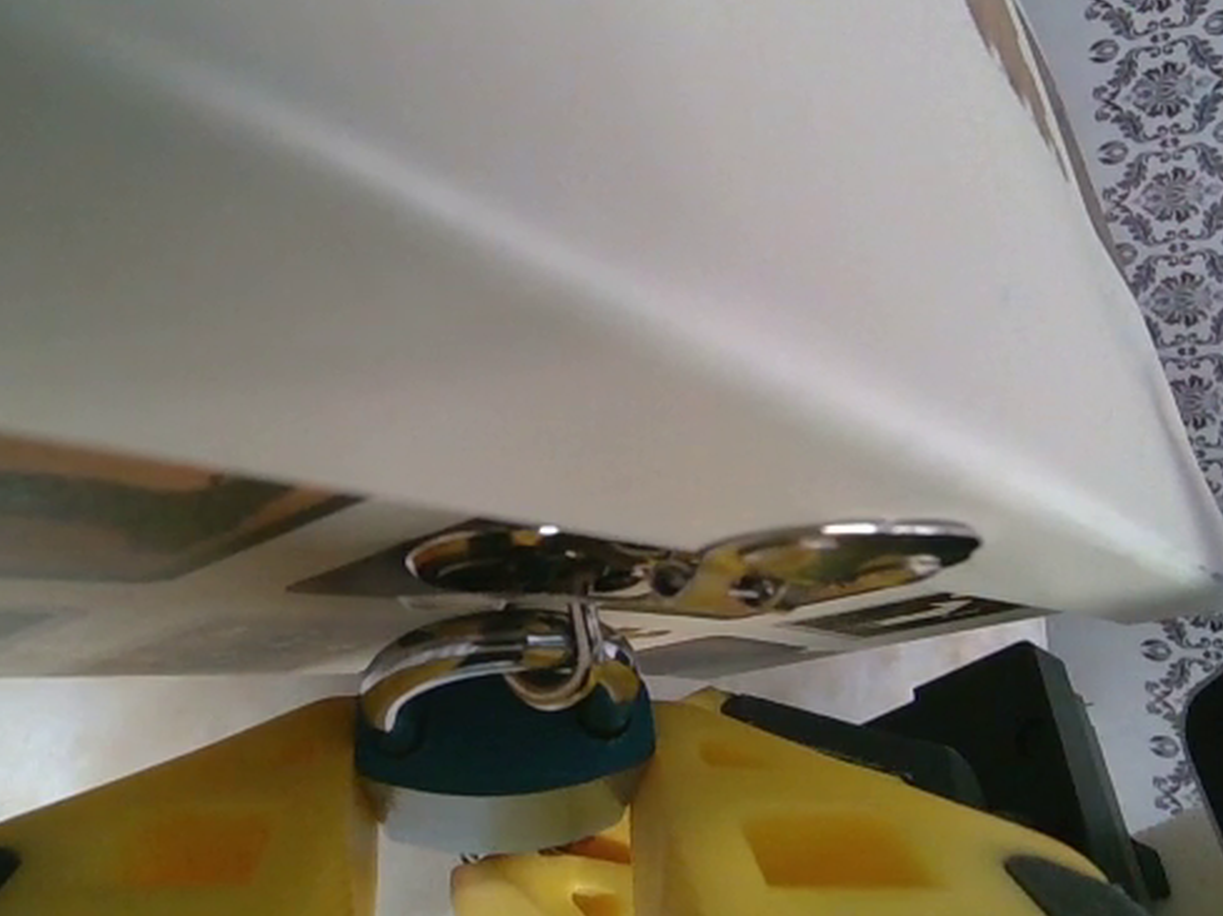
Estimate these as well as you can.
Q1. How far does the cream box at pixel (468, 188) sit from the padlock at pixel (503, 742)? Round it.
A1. Roughly 2 inches.

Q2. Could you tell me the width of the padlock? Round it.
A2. Around 1 inch across.

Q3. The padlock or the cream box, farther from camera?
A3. The padlock is deeper.

